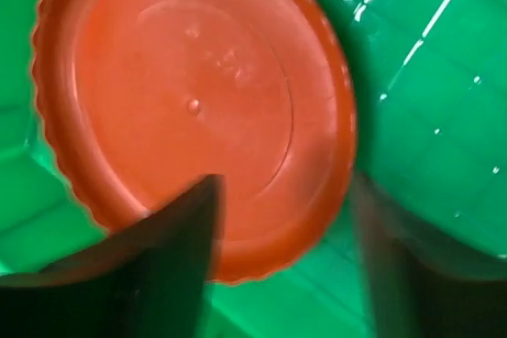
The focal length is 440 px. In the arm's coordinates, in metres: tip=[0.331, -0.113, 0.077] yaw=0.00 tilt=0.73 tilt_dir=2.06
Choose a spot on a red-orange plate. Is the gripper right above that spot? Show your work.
Red-orange plate: at (188, 58)
Going straight down, the gripper lands at: (329, 147)
Offset right in the image ≈ -0.068 m
Offset up in the image ≈ 0.036 m
Image right, in the arm's axes = (cos(yaw), sin(yaw)) = (cos(0.00), sin(0.00)) = (1.000, 0.000)
Image up, in the arm's axes = (-sin(yaw), cos(yaw)) = (0.000, 1.000)
Move = offset right * image right + offset up * image up = -0.068 * (1.000, 0.000) + 0.036 * (0.000, 1.000) = (-0.068, 0.036) m
Goal = tip + move = (0.331, -0.113) + (-0.068, 0.036) = (0.263, -0.077) m
Length of the move = sqrt((-0.068)^2 + 0.036^2) = 0.077 m
Lined up (within 0.02 m)? 0.077 >= 0.02, so no
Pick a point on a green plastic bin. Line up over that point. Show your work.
Green plastic bin: at (494, 33)
Going straight down, the gripper lands at: (329, 147)
Offset right in the image ≈ 0.062 m
Offset up in the image ≈ 0.047 m
Image right, in the arm's axes = (cos(yaw), sin(yaw)) = (cos(0.00), sin(0.00)) = (1.000, 0.000)
Image up, in the arm's axes = (-sin(yaw), cos(yaw)) = (0.000, 1.000)
Move = offset right * image right + offset up * image up = 0.062 * (1.000, 0.000) + 0.047 * (0.000, 1.000) = (0.062, 0.047) m
Goal = tip + move = (0.331, -0.113) + (0.062, 0.047) = (0.393, -0.066) m
Length of the move = sqrt(0.062^2 + 0.047^2) = 0.078 m
Lined up before the move (within 0.02 m)? 0.078 >= 0.02, so no
